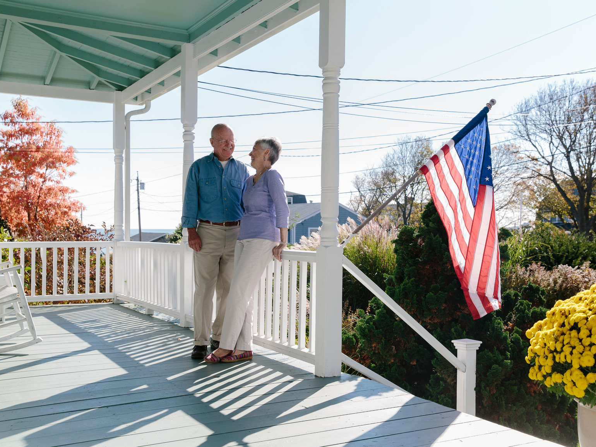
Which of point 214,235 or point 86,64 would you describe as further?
point 86,64

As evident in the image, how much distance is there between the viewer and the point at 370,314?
19.0 ft

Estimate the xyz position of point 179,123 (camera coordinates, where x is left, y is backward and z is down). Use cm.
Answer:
(938, -4165, -790)

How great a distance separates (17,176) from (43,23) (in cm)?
1322

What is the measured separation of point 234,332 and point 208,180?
1.10m

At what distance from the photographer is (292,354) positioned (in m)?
3.75

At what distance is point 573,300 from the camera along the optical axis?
109 inches

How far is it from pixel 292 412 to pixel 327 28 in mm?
2316

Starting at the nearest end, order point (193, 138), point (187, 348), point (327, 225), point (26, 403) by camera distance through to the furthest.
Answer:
point (26, 403)
point (327, 225)
point (187, 348)
point (193, 138)

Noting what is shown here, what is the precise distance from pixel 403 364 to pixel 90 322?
3.27m

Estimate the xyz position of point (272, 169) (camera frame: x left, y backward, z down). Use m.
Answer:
(0.18, -3.58, -0.37)

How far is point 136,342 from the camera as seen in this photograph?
4.51m

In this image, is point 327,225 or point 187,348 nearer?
point 327,225

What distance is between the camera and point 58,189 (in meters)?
16.4

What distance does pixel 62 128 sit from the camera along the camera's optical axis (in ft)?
58.3

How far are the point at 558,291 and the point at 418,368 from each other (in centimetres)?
231

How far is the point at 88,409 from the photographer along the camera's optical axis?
9.02 feet

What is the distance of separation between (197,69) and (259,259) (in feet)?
8.30

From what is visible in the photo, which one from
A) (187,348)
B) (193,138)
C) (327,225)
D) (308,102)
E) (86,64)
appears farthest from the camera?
(308,102)

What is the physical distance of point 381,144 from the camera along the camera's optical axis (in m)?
33.6

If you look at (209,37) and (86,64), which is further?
(86,64)

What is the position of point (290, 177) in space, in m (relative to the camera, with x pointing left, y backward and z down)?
(0.56, -39.14, -3.41)

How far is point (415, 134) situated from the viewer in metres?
32.1
